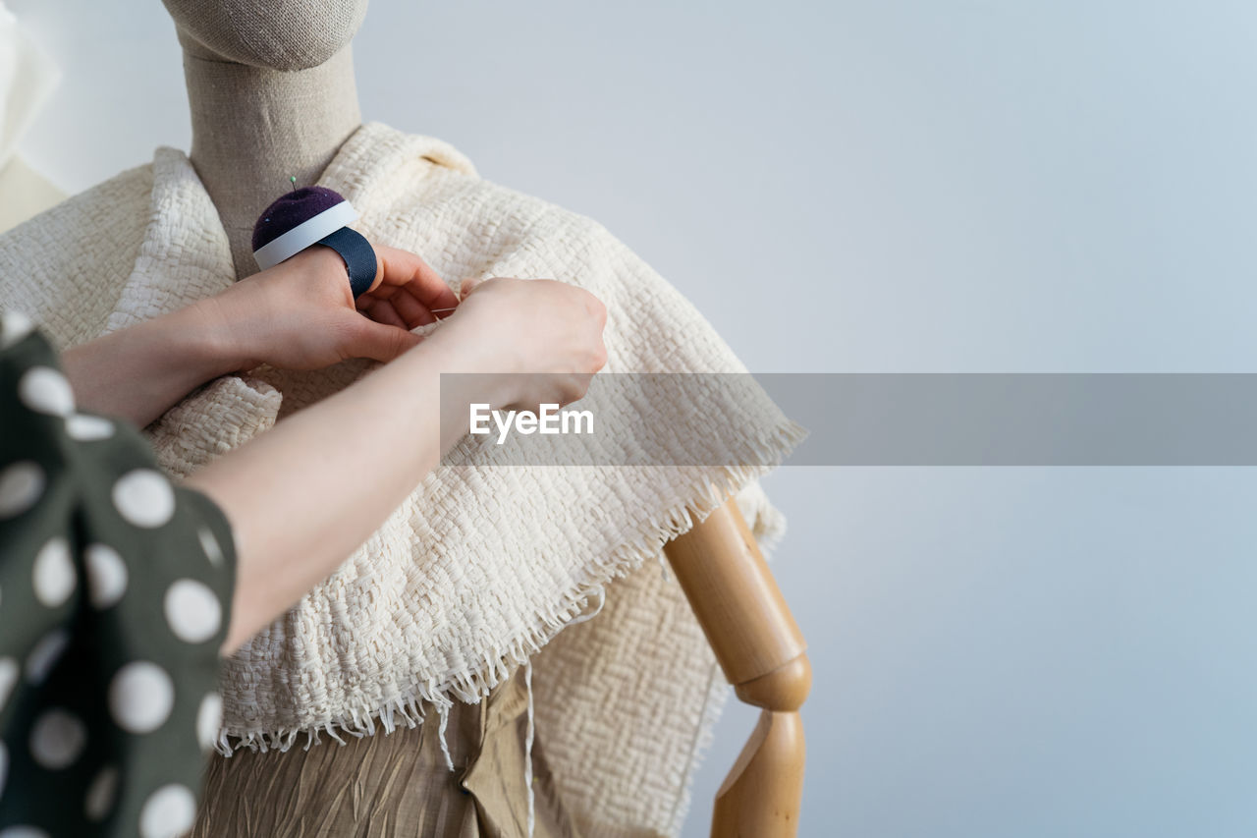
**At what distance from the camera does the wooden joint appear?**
0.877m

